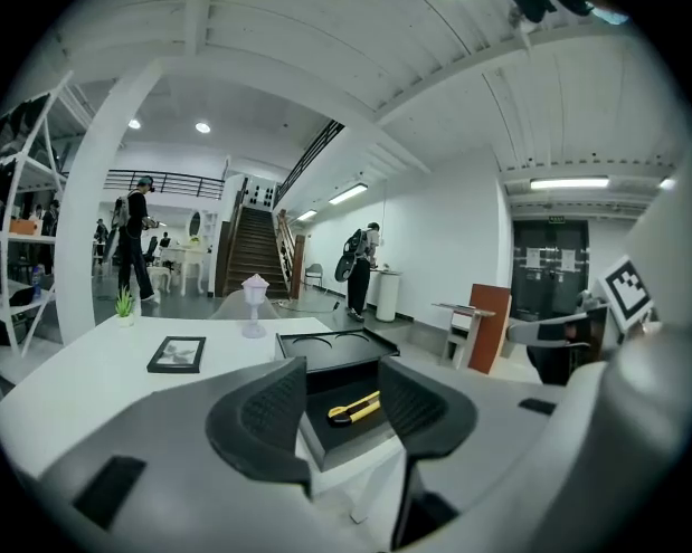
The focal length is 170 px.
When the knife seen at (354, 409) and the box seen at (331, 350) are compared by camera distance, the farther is the box.
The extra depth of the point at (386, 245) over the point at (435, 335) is 96.1 centimetres.
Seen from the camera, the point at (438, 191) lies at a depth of 229.4 centimetres.
